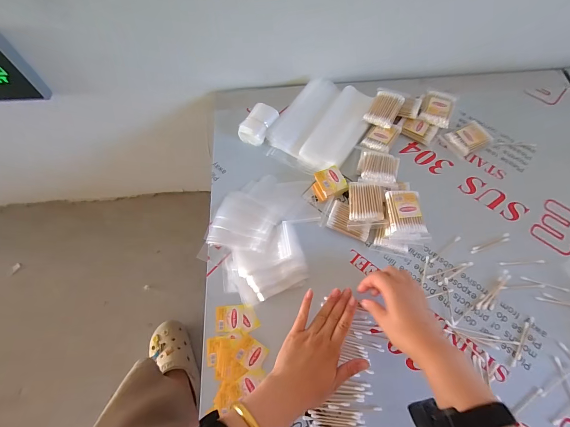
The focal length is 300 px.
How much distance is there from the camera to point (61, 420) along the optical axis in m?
0.84

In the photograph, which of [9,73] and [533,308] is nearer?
[533,308]

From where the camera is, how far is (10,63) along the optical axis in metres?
0.55

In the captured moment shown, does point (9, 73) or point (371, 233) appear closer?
point (371, 233)

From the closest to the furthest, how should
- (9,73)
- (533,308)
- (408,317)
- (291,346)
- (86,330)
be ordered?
(408,317) < (291,346) < (533,308) < (9,73) < (86,330)

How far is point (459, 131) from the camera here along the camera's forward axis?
1.924 feet

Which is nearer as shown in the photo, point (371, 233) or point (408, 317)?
point (408, 317)

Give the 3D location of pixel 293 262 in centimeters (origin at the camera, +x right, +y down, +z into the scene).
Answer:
(1.4, 7.9, 48.2)

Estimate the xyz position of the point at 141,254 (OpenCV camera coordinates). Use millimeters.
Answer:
(-485, 138, 1014)

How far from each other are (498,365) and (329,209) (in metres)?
0.34

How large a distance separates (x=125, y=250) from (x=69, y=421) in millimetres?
496

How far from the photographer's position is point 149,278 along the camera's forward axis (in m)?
1.01

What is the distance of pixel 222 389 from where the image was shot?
0.43 metres

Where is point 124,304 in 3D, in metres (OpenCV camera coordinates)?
(-0.524, 0.295, 0.974)

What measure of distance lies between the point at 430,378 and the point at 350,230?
239 mm

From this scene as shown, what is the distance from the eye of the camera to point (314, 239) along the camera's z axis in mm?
511

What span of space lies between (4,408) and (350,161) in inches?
43.27

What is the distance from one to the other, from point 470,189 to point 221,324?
49.7cm

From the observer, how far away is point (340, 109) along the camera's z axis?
2.023 feet

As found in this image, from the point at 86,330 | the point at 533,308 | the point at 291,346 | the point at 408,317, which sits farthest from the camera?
the point at 86,330

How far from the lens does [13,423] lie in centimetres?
80.1

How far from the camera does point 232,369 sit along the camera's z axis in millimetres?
440

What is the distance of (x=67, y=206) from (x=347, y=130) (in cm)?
98.5
